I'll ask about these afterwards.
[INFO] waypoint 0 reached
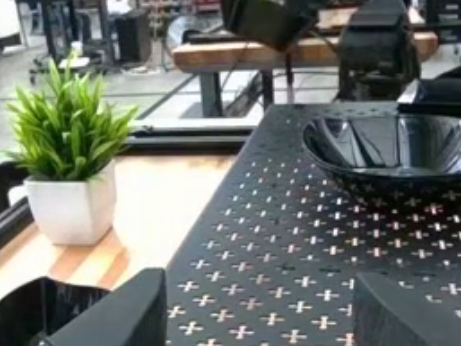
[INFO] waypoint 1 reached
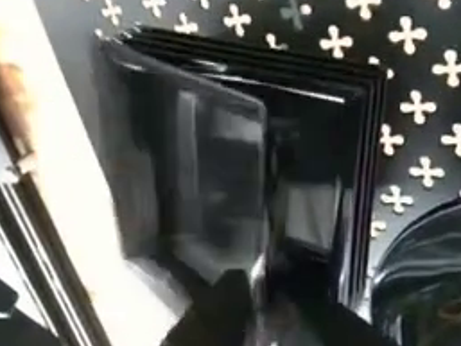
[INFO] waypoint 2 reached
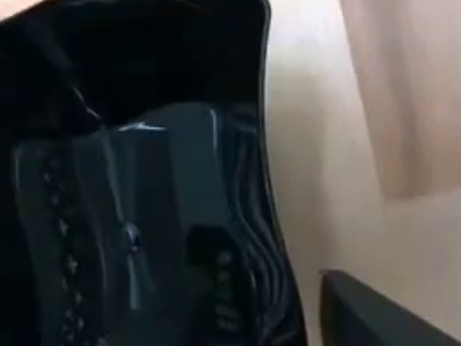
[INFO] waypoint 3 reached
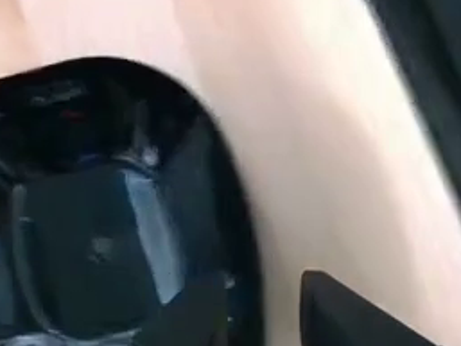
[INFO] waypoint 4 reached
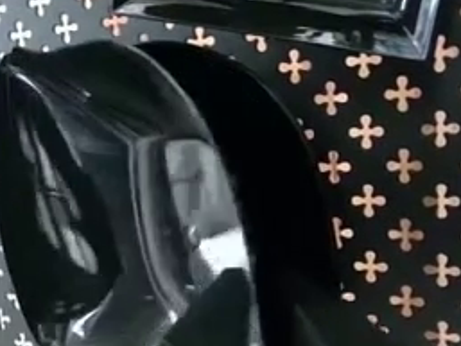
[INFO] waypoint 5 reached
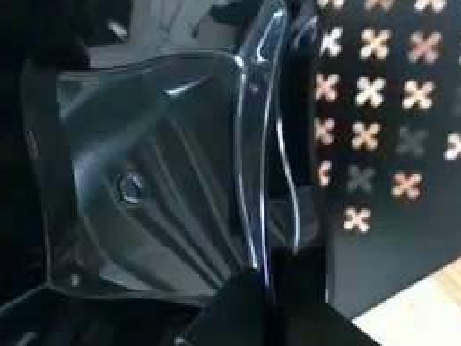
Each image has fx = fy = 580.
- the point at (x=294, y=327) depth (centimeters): 8.1
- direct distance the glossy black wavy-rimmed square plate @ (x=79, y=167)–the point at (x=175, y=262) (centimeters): 3.6
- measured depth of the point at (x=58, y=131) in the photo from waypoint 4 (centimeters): 13.1
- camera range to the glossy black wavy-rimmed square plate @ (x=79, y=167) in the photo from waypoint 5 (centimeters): 15.3
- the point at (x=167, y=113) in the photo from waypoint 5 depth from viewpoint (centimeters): 14.5
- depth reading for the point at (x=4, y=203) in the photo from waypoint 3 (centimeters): 15.7
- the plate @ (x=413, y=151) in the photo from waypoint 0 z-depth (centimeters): 33.2
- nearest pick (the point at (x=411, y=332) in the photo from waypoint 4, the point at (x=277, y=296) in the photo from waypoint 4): point at (x=277, y=296) in the photo from waypoint 4
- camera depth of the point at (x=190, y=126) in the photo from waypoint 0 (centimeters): 94.2
